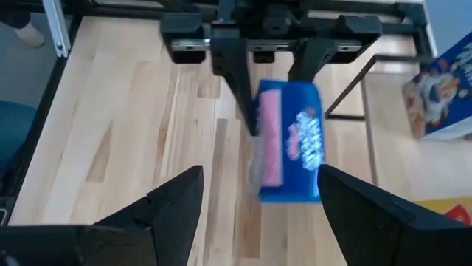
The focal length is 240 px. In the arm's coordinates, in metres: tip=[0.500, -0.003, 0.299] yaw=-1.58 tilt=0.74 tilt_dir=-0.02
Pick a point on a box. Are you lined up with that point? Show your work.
Box: at (287, 140)
Spot straight below the gripper: (257, 186)
Error right in the image ≈ 0.018 m
Error up in the image ≈ 0.026 m
Image right, in the arm's axes = (cos(yaw), sin(yaw)) = (cos(-1.58), sin(-1.58)) = (-0.009, -1.000)
Image up, in the arm's axes = (-sin(yaw), cos(yaw)) = (1.000, -0.009)
Move = error right × image right + error up × image up = 0.018 × (-0.009, -1.000) + 0.026 × (1.000, -0.009) = (0.026, -0.018) m
New position = tip + move = (0.500, -0.003) + (0.026, -0.018) = (0.526, -0.021) m
Length of the move = √(0.026² + (-0.018)²) = 0.032 m
Lined up (within 0.02 m)? 0.032 ≥ 0.02, so no
